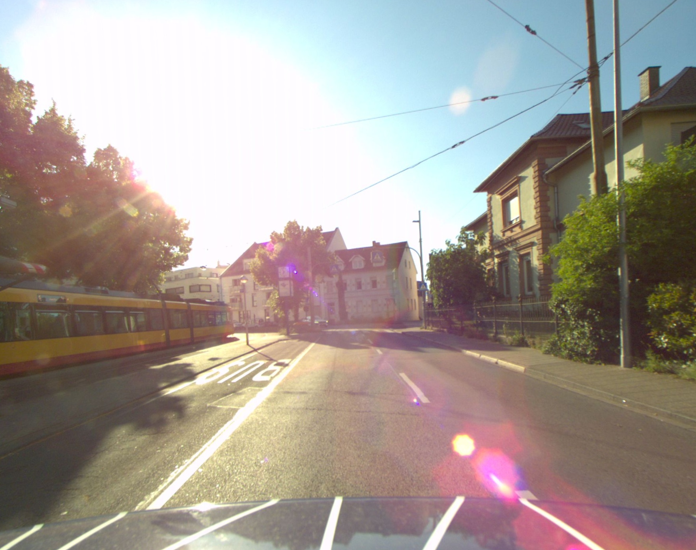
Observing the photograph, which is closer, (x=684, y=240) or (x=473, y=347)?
(x=684, y=240)

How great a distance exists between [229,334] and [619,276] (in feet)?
99.4

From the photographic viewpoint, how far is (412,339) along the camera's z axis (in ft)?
67.2

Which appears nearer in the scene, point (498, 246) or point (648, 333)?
point (648, 333)

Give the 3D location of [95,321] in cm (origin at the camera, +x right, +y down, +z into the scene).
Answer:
(-1269, 236, 1751)

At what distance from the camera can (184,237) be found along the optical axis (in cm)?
2758

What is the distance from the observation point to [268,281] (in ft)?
137

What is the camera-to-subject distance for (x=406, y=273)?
199 feet

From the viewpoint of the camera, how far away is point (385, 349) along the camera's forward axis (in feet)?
50.3

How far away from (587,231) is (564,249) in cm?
79

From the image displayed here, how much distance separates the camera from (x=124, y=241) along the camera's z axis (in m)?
22.8

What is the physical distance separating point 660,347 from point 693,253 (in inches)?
85.6

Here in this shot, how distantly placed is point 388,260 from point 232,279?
30.8 metres

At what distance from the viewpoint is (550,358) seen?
9981 millimetres

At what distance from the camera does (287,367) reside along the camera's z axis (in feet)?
37.1

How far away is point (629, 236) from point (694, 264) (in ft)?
3.98

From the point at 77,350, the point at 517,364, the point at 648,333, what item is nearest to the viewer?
the point at 648,333

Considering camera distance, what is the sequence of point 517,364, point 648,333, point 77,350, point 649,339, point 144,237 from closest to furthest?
1. point 648,333
2. point 649,339
3. point 517,364
4. point 77,350
5. point 144,237

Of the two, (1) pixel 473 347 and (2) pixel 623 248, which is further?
(1) pixel 473 347

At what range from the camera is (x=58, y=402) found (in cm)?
714

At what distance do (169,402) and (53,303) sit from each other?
8.98 metres

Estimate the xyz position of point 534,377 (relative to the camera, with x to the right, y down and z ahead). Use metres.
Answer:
(4.28, 2.39, 8.19)

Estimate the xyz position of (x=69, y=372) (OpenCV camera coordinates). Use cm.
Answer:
(-995, 349, 1221)
